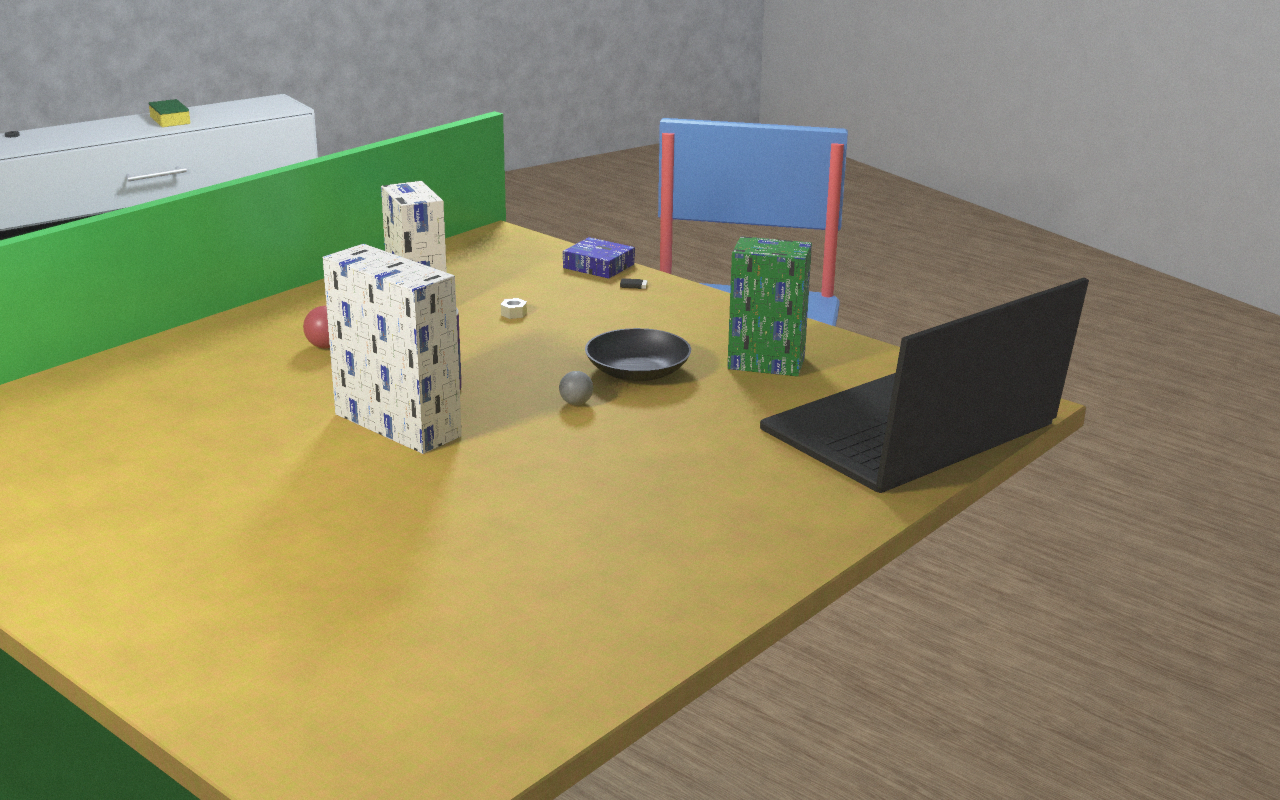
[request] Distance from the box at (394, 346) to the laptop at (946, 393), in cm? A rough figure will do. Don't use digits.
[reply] sixty-two centimetres
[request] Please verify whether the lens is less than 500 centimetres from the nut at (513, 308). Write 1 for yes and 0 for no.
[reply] 1
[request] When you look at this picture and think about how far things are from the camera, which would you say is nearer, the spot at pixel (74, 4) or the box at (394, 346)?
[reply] the box at (394, 346)
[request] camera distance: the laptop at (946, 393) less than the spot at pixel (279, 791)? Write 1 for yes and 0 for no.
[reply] 0
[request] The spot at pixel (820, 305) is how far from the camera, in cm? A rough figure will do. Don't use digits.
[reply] three hundred fifty-three centimetres
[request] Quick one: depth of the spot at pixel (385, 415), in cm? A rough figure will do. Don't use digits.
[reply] one hundred eighty-two centimetres
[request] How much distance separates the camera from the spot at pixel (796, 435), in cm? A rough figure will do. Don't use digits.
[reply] one hundred eighty-two centimetres
